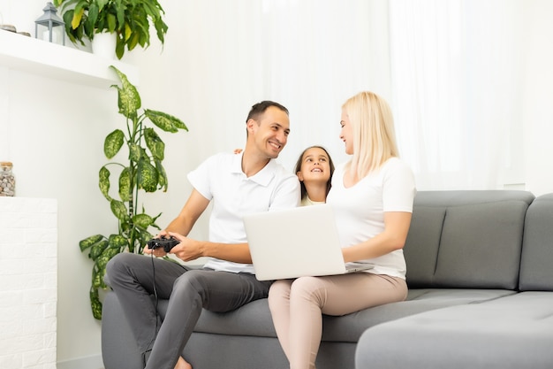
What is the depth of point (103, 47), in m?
3.783
